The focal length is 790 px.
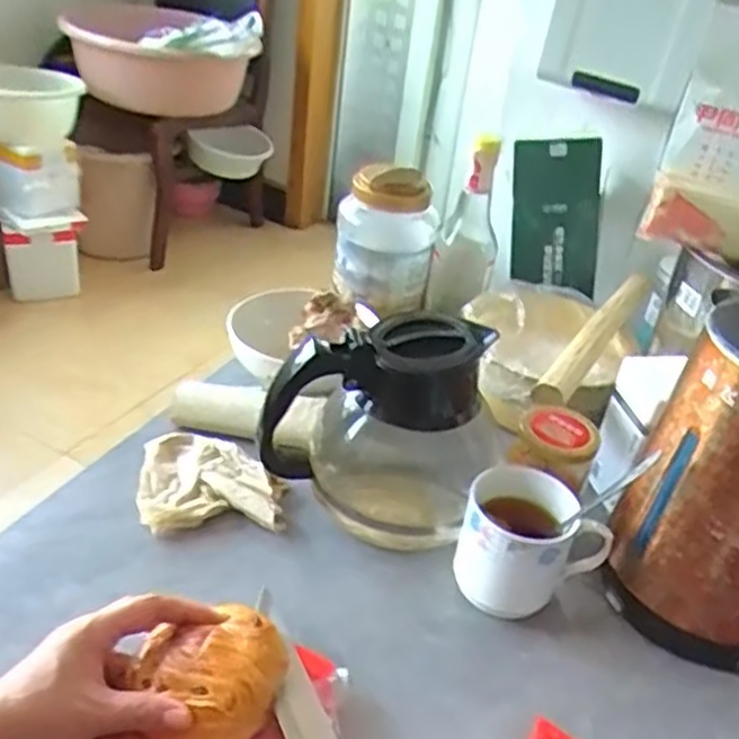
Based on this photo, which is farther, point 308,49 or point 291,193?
point 291,193

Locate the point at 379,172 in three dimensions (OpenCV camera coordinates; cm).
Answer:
(0.9, -19.4, 77.8)

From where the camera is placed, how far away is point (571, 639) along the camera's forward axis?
0.573 metres

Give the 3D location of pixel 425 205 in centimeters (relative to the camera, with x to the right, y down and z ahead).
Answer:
(5.7, -16.6, 80.1)

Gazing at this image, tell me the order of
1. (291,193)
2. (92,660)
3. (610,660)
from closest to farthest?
(92,660) → (610,660) → (291,193)

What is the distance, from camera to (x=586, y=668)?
21.96 inches

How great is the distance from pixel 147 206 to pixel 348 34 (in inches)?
30.20

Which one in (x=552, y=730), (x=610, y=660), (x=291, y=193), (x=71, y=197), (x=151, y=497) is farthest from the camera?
(x=291, y=193)

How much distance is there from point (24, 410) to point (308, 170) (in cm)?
139.8

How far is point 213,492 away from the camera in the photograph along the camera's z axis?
63.7 centimetres

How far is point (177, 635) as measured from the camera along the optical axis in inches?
18.96

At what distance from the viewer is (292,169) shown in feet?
8.590

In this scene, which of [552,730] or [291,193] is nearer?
[552,730]

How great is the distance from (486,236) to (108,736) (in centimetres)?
58.9

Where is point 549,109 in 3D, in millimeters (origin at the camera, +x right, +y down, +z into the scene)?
(203, -294, 894)

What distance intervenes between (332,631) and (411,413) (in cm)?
16.6

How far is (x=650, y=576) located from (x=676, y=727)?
0.101 metres

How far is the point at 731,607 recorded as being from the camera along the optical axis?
52.9cm

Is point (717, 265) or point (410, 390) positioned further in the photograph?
point (717, 265)

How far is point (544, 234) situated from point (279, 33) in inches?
59.57

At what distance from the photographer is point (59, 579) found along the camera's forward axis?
558 millimetres

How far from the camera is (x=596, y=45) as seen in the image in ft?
2.633

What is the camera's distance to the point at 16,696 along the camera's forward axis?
16.47 inches
